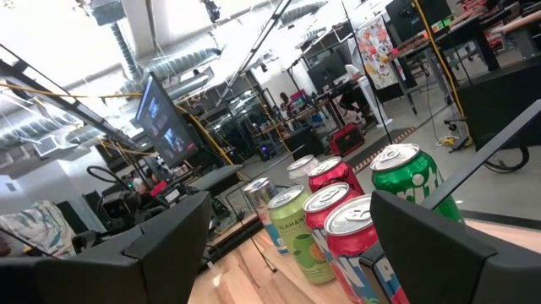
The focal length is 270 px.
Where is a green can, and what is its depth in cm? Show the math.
Location: (286, 211)
Opposite edges: (284, 190), (313, 282)
Size in pixels = √((313 − 284)² + (282 − 190)²) = 96 px
True size ≈ 12.7 cm
Depth = focal length × true size ÷ size in pixels = 270 × 12.7 ÷ 96 = 35.7 cm
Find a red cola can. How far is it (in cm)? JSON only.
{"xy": [350, 229], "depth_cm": 21.6}
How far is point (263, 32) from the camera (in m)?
4.717
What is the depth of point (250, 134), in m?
5.136
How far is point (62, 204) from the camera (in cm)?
416.8
